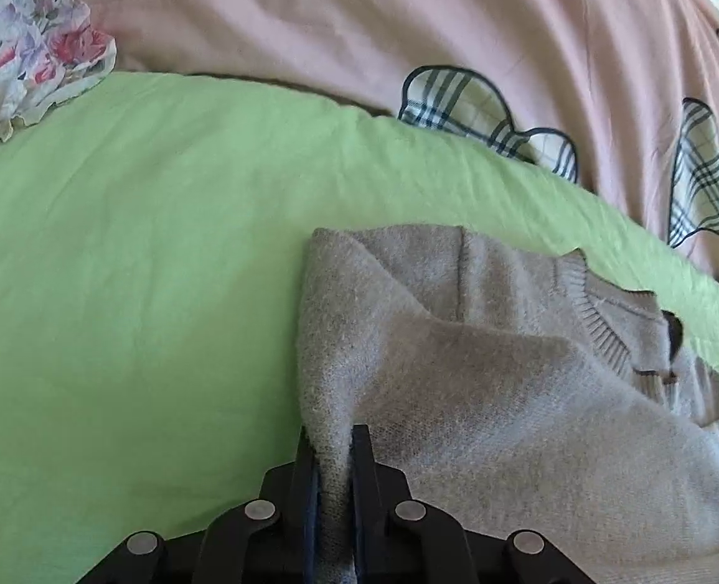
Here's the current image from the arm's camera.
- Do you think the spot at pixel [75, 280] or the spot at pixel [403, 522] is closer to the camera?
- The spot at pixel [403, 522].
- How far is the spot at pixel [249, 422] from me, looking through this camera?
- ~11.8cm.
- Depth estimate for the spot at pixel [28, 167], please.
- ~16.0cm.
